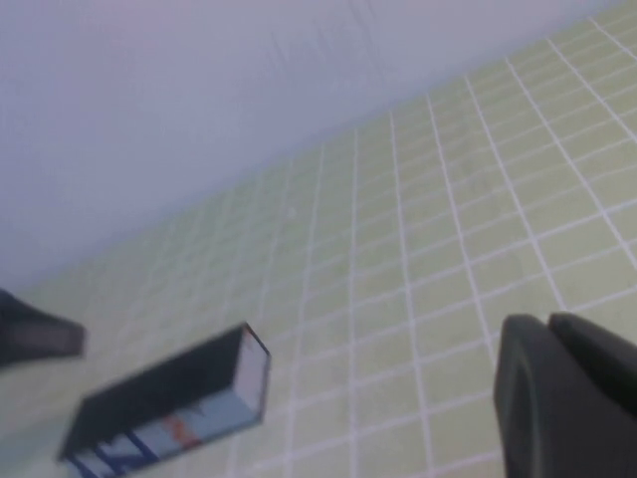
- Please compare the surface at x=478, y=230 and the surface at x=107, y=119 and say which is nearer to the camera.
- The surface at x=478, y=230.
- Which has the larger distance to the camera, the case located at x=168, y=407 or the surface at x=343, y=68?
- The surface at x=343, y=68.
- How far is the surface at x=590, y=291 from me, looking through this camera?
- Roughly 365 millimeters.
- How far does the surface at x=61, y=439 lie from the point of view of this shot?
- Roughly 546 millimeters.
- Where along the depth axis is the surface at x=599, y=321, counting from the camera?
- Roughly 347 millimeters.
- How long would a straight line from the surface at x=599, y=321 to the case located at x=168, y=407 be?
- Roughly 292 millimeters.
